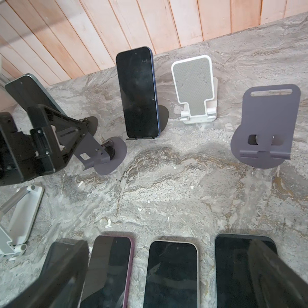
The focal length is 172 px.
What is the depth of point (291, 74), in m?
0.312
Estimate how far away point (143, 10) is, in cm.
43.6
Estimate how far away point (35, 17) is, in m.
0.487
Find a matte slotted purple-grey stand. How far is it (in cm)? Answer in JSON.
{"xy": [269, 125], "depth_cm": 21.1}
